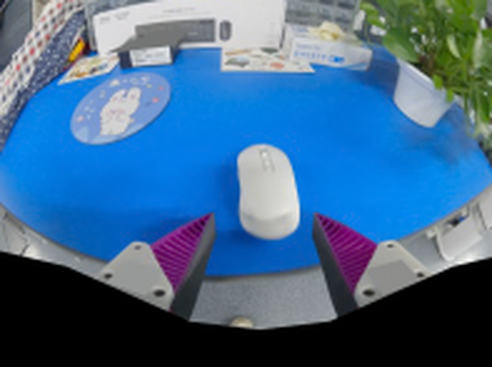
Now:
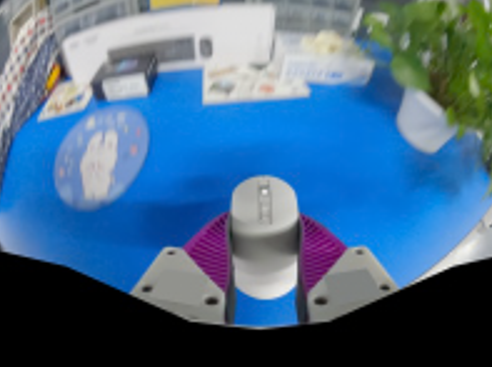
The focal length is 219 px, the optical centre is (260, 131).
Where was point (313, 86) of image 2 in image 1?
[317, 67]
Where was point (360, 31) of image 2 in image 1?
[363, 31]
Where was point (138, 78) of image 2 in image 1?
[164, 48]
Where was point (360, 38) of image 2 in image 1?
[363, 37]
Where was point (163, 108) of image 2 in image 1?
[184, 74]
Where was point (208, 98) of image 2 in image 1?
[224, 69]
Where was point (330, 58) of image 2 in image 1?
[333, 44]
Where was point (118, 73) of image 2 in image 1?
[144, 45]
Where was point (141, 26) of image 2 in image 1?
[169, 7]
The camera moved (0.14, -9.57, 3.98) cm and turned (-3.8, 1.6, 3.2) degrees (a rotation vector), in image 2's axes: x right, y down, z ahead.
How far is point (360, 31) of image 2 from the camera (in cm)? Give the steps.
In image 1: (363, 31)
Lens distortion: too large to triangulate
Estimated depth ≈ 69.2 cm
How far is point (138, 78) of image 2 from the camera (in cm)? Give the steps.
In image 1: (164, 48)
Lens distortion: too large to triangulate
Estimated depth ≈ 36.3 cm
